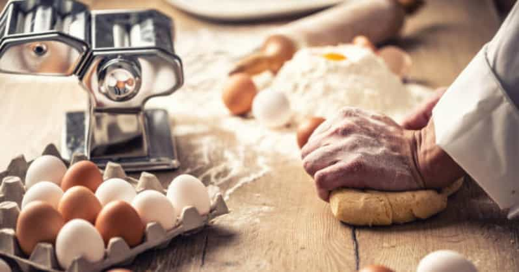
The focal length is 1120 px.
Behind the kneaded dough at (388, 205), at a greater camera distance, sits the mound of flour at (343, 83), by 30 cm.
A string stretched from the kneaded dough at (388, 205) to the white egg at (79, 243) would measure 33 cm.
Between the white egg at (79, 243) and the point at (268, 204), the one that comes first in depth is the white egg at (79, 243).
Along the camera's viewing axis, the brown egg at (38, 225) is 106 cm out.
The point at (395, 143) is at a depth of 122 cm.
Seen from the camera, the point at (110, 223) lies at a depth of 108 cm.
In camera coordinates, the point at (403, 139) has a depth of 122 cm.
